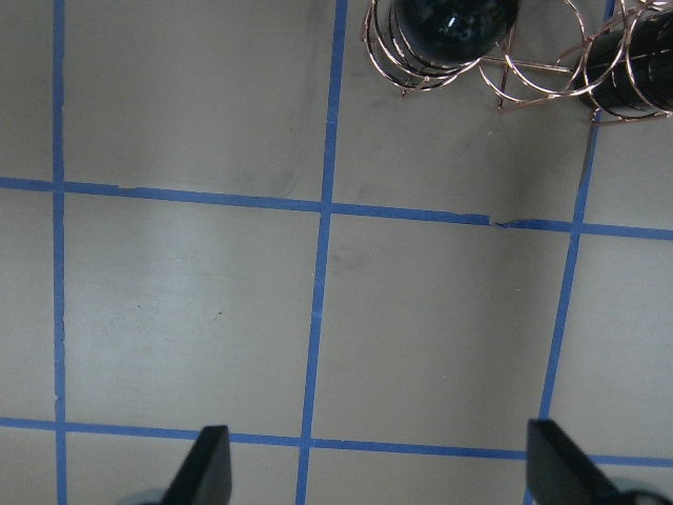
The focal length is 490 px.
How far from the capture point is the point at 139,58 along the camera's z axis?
423 millimetres

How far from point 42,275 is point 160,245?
0.12m

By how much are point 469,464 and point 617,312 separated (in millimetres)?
212

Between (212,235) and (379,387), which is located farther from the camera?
(379,387)

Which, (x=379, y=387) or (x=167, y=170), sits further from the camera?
(x=379, y=387)

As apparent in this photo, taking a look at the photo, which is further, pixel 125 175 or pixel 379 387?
pixel 379 387

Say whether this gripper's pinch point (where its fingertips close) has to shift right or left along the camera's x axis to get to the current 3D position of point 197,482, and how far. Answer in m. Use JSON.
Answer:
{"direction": "left", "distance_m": 0.045}

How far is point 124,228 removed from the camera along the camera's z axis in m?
0.45

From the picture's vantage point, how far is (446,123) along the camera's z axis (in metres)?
0.44

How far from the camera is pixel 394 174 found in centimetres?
44.6

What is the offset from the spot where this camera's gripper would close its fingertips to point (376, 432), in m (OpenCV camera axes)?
(0.024, 0.125, 0.331)

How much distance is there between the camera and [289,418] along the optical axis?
1.595ft

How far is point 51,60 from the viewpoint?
42.2cm

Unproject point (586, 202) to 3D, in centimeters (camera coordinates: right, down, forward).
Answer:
(22.8, -4.4, 45.4)

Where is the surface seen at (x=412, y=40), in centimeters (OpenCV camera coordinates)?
(4.1, -12.2, 28.4)

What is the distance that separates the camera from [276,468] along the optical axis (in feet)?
1.62

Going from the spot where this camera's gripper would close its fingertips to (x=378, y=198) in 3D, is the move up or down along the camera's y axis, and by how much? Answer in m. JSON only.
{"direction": "up", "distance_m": 0.107}

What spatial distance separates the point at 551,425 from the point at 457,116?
1.136 feet

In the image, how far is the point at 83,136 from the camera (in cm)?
43.4

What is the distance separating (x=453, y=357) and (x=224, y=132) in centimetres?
30.5

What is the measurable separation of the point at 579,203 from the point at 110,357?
1.543ft

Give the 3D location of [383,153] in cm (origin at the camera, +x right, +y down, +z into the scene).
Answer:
(3.7, -8.8, 44.2)

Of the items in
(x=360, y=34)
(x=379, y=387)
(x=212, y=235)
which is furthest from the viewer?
(x=379, y=387)

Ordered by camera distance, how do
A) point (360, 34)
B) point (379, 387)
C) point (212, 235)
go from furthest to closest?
point (379, 387)
point (212, 235)
point (360, 34)

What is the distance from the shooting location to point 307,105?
17.07 inches

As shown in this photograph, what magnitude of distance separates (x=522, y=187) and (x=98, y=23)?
1.322ft

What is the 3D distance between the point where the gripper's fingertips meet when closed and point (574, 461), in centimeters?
6.2
